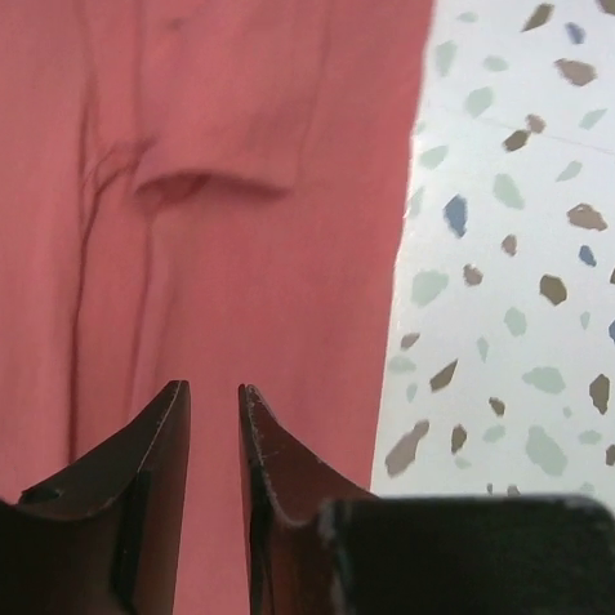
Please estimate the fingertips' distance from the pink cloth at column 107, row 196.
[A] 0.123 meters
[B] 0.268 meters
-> A
